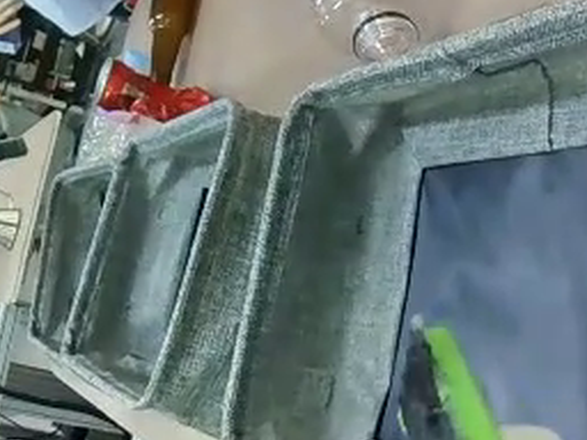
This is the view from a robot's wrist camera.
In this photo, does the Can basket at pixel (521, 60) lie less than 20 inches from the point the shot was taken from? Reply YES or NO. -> YES
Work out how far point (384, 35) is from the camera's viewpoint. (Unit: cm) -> The camera is separated from point (384, 35) by 57.5 centimeters.
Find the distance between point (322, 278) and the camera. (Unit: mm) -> The camera is separated from point (322, 278) by 504 millimeters.
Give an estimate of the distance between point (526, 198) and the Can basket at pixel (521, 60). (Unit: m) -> Straight-line distance, point (526, 198) to the Can basket at pixel (521, 60): 0.079 meters.
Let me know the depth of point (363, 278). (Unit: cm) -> In camera coordinates, point (363, 278) has a depth of 50.8 centimeters.
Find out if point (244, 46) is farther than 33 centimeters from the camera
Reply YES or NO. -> YES
